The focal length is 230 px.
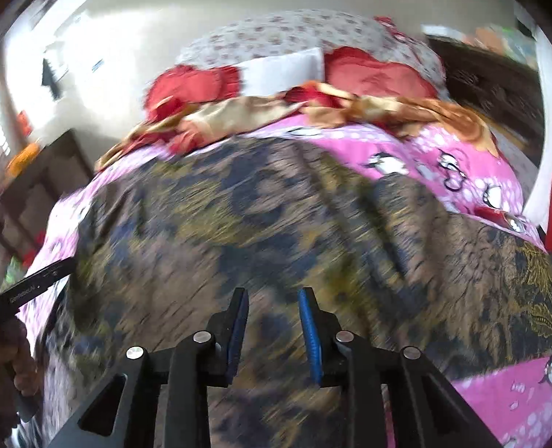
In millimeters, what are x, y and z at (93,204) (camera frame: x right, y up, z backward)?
(-283, 36, -265)

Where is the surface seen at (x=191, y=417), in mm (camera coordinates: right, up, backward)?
(-22, -49, -38)

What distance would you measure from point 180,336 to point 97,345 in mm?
115

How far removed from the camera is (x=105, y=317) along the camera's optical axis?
173mm

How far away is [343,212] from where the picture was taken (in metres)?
0.170

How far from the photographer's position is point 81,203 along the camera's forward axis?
32.3cm

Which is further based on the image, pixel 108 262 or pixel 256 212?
pixel 108 262

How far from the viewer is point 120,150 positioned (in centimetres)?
36.3

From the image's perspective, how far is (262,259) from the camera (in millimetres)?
174

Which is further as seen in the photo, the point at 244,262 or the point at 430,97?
the point at 430,97

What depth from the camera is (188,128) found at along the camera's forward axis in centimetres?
32.6

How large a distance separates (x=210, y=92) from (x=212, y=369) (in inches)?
29.22

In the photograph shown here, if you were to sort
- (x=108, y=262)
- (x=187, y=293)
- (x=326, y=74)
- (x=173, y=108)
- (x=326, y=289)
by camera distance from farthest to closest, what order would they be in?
(x=326, y=74), (x=173, y=108), (x=108, y=262), (x=187, y=293), (x=326, y=289)

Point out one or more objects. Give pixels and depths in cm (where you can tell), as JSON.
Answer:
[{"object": "pink penguin bedsheet", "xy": [457, 166], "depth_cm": 27.5}, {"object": "floral pillow", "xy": [295, 34]}, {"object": "crumpled red-gold cloth", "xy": [238, 116], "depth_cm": 33.1}]

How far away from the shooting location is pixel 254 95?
0.611 m

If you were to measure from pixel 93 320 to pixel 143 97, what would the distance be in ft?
3.182

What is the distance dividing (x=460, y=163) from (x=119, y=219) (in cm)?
52.9

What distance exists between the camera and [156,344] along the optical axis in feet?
0.487
